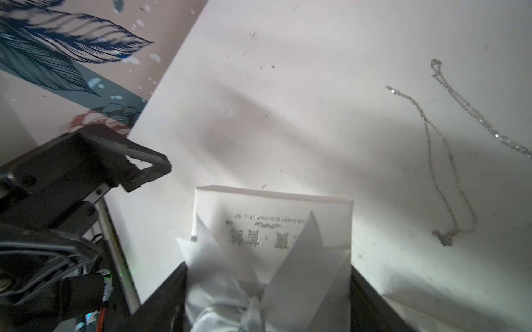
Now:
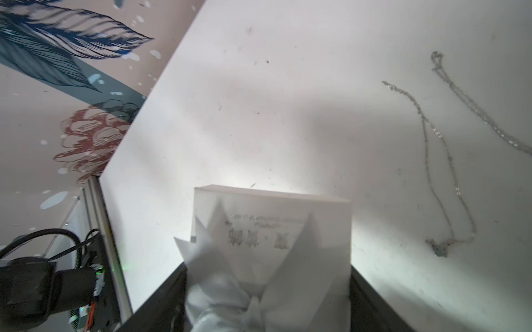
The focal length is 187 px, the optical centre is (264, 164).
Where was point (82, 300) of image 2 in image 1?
[91, 306]
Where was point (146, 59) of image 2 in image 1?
[146, 62]
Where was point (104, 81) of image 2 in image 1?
[104, 85]
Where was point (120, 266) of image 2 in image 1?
[128, 270]
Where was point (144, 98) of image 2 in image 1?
[144, 102]
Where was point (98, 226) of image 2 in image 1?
[101, 230]
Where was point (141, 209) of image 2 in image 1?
[148, 213]
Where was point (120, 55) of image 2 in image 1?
[120, 59]
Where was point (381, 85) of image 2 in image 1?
[385, 90]
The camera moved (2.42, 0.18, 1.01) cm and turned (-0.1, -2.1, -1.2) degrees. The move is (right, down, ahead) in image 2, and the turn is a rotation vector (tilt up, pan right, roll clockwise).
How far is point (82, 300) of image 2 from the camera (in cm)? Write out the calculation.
In image 1: (91, 306)
Lens distortion: small, but non-square pixels can throw off triangulation
Depth by eye ≈ 33.3 cm
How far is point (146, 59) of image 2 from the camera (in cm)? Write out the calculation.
In image 1: (146, 62)
Lens distortion: small, but non-square pixels can throw off triangulation
Depth by eye ≈ 51.4 cm
